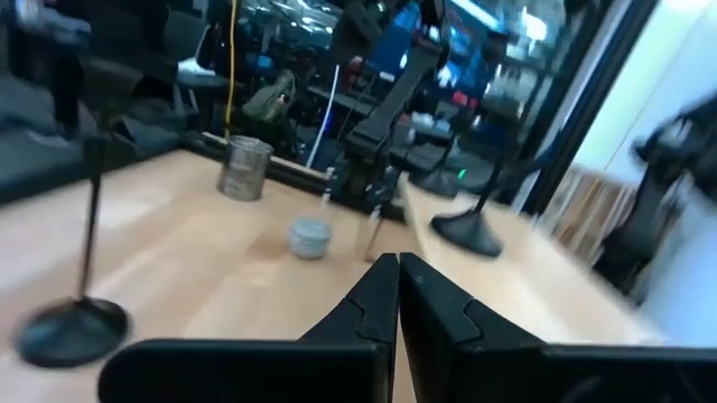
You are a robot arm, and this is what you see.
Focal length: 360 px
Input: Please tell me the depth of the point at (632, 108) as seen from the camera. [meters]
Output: The depth is 2.961 m.
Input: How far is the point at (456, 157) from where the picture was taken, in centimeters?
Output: Close to 154.7 cm.
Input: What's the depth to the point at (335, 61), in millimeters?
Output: The camera is 585 mm from the point at (335, 61).
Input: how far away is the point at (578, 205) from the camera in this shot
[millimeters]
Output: The camera is 3545 mm from the point at (578, 205).
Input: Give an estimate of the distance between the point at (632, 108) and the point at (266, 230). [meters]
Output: About 3.491 m, straight-line.
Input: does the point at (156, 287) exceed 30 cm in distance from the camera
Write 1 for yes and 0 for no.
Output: 1
